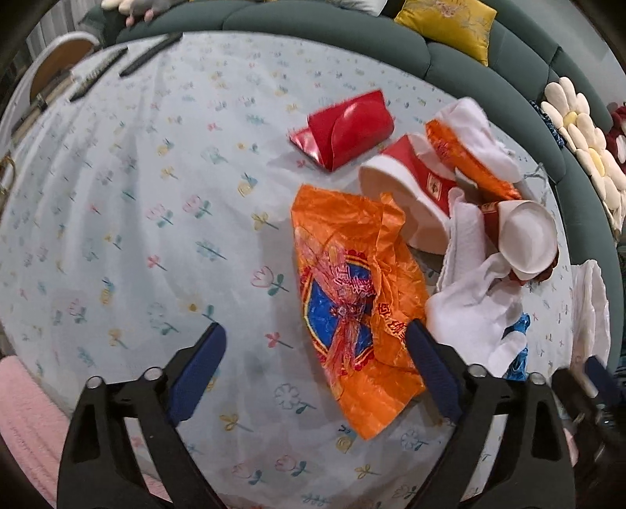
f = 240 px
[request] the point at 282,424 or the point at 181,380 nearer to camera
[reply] the point at 181,380
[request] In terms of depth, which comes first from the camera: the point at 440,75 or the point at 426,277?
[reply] the point at 426,277
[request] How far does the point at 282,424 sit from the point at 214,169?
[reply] 19.0 centimetres
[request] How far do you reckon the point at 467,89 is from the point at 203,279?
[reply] 84.1 centimetres
